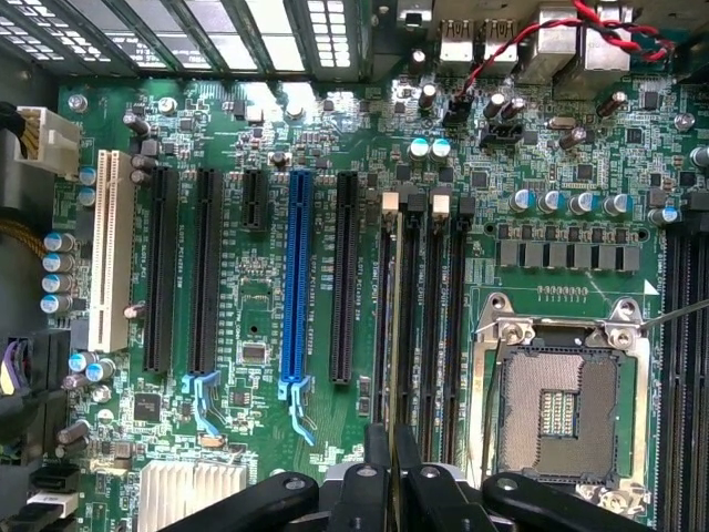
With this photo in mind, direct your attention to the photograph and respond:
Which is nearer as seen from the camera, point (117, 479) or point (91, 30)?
point (91, 30)

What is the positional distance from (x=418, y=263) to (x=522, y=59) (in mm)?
96

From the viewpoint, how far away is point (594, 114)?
19.1 centimetres

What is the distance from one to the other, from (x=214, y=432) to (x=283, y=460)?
0.03 meters

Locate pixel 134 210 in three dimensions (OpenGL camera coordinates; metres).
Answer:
(-0.099, 0.028, -0.196)

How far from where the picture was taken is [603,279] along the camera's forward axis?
190mm

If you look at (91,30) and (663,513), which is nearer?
(91,30)

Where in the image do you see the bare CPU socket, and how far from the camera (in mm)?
[559, 411], 189 mm

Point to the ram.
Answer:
(393, 334)

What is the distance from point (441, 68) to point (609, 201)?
0.302 ft

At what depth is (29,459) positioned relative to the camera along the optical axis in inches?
6.98

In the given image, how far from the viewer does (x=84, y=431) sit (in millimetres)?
196

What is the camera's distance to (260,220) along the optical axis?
7.39 inches

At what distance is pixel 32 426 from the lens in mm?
176

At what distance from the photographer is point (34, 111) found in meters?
0.17

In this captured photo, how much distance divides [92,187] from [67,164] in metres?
0.01

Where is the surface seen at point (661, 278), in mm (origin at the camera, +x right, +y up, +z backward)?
(135, -3, -189)

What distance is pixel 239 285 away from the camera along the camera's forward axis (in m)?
0.20
